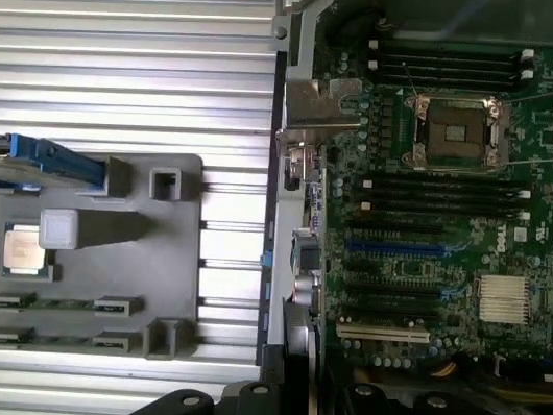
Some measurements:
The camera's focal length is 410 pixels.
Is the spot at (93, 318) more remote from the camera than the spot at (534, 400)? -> Yes.
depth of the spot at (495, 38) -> Around 395 millimetres.
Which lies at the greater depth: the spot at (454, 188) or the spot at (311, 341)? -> The spot at (454, 188).
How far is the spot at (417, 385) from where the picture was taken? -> Around 367 millimetres.
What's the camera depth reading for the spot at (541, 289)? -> Around 397 millimetres.
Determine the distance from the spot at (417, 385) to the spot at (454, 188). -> Around 187 millimetres.
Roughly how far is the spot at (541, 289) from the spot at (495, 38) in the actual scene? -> Around 248 millimetres.
